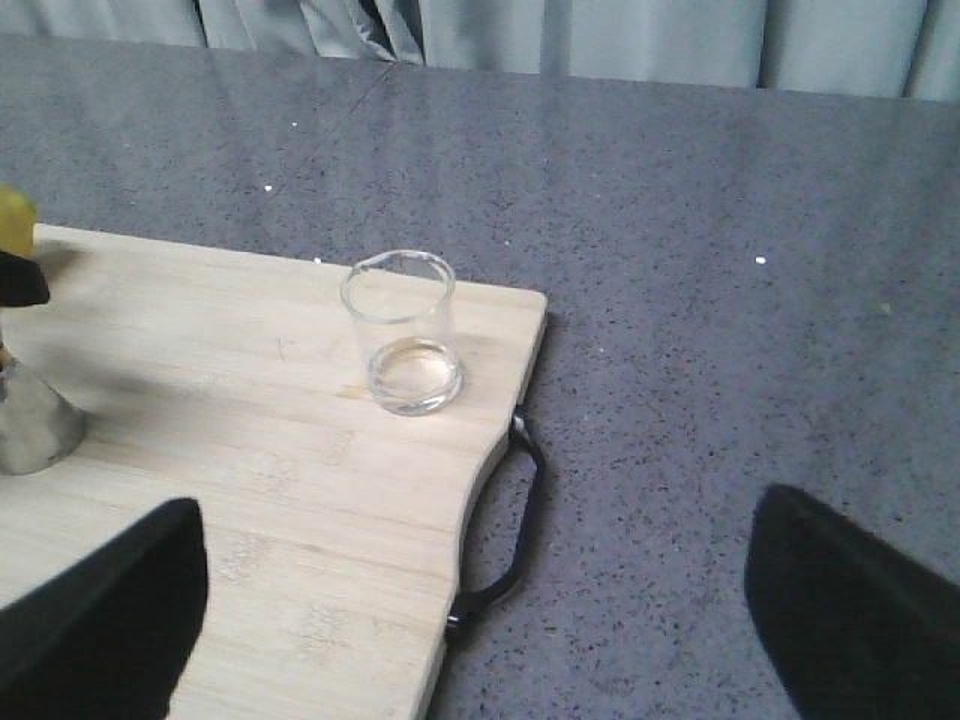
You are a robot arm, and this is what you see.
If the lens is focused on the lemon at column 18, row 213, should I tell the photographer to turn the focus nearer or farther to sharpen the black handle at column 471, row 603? Nearer.
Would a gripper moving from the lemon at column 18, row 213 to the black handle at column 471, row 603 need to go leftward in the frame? No.
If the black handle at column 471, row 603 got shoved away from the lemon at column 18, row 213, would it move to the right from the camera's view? Yes.
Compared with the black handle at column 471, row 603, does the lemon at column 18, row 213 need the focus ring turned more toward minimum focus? No.
